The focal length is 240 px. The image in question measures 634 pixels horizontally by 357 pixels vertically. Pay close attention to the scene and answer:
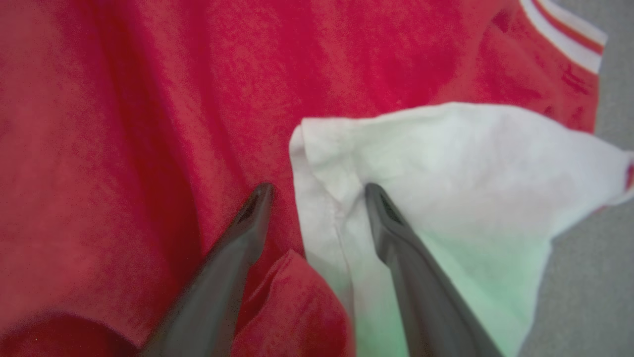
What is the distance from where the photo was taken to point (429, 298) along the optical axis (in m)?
0.062

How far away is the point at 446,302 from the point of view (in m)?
0.060

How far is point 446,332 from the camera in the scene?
0.055m
